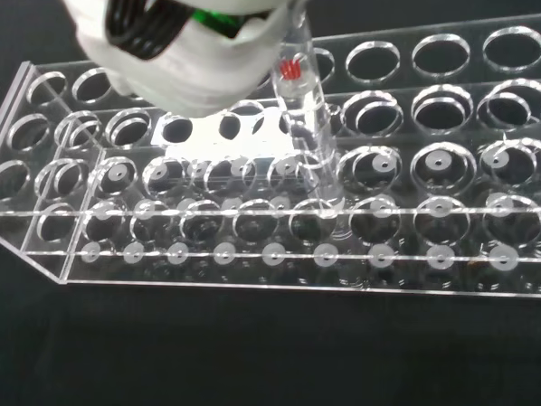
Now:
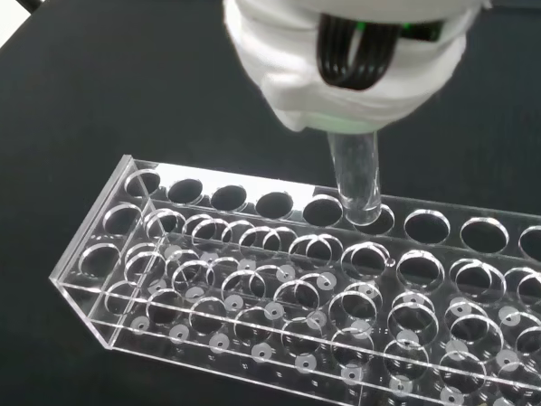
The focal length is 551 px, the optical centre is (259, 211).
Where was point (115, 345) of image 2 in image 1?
[69, 278]
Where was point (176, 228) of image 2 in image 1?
[98, 130]
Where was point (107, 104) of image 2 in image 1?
[25, 30]
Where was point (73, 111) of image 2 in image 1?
out of view
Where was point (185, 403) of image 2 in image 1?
[152, 322]
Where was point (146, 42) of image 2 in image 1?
out of view
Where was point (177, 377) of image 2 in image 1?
[141, 297]
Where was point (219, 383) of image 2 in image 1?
[186, 295]
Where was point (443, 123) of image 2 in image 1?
out of view
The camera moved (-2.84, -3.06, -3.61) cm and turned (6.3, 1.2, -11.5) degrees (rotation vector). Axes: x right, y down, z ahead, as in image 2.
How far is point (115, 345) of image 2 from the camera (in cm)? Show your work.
Same point in image 1: (69, 278)
Lens distortion: small
With the camera's turn undone = (69, 278) rotated by (-6.3, -1.2, 11.5) degrees = (37, 299)
Shift in x = 37 - 115 = -78 px
Pixels from centre = 37 - 259 = -222 px
Depth = (focal length * move right - pixels from centre * move ahead) / shift = (551 * (-2.84) - (-222) * (-3.61)) / (-78) = (-1564.84 - 801.42) / (-78) = -2366.26 / (-78) = 30.3 cm
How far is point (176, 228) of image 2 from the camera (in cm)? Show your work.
Same point in image 1: (98, 130)
Lens distortion: small
With the camera's turn undone = (98, 130) rotated by (-6.3, -1.2, 11.5) degrees = (101, 159)
Shift in x = 101 - 176 = -75 px
Pixels from centre = 101 - 259 = -158 px
Depth = (focal length * move right - pixels from centre * move ahead) / shift = (551 * (-2.84) - (-158) * (-3.61)) / (-75) = (-1564.84 - 570.38) / (-75) = -2135.22 / (-75) = 28.5 cm
